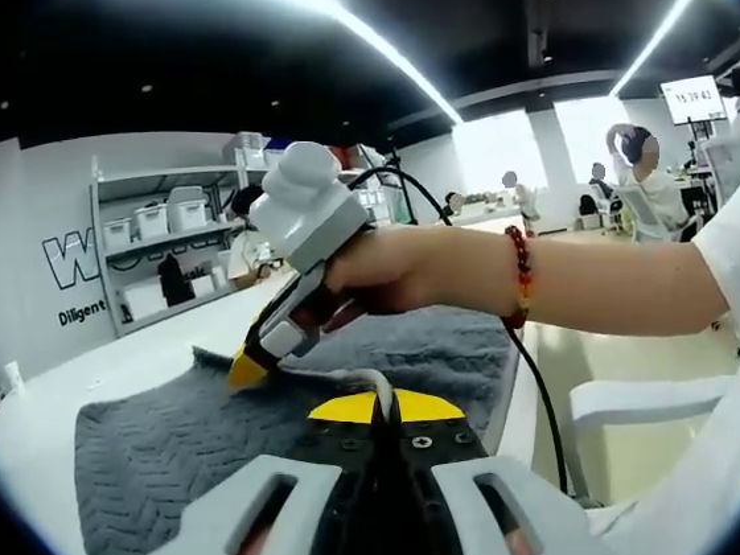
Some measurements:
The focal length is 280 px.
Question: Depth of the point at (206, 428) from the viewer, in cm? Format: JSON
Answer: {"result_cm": 16.2}

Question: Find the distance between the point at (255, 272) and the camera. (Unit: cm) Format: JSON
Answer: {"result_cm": 145.0}

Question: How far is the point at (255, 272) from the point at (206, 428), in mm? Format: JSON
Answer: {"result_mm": 1390}

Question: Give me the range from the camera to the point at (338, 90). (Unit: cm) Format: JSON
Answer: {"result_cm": 301.1}

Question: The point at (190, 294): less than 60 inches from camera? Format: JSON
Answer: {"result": false}

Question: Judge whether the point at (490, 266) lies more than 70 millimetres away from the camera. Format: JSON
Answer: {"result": true}

